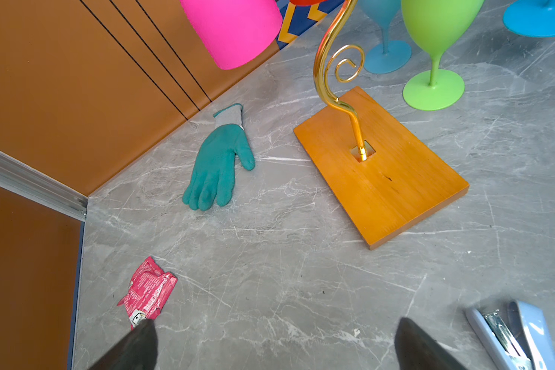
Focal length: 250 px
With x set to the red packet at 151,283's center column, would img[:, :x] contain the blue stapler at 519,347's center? No.
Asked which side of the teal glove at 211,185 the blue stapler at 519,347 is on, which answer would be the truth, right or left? Right.
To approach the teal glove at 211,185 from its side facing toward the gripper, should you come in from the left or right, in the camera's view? Right.
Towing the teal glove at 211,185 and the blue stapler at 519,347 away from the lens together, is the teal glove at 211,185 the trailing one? No.
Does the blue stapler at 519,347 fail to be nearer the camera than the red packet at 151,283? No.
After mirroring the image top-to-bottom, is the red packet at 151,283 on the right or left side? Left.
